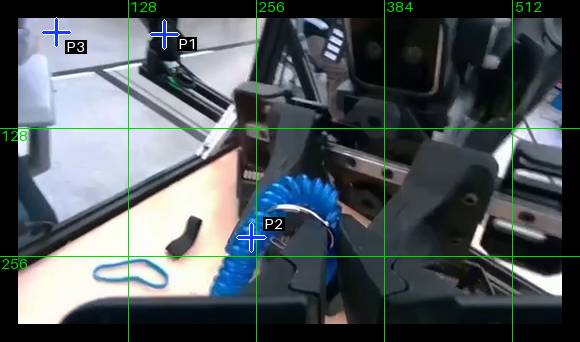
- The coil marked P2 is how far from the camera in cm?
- 10.8cm
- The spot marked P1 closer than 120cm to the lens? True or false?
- true
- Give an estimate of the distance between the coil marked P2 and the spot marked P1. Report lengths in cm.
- 64.8cm
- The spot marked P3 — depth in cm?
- 242.8cm
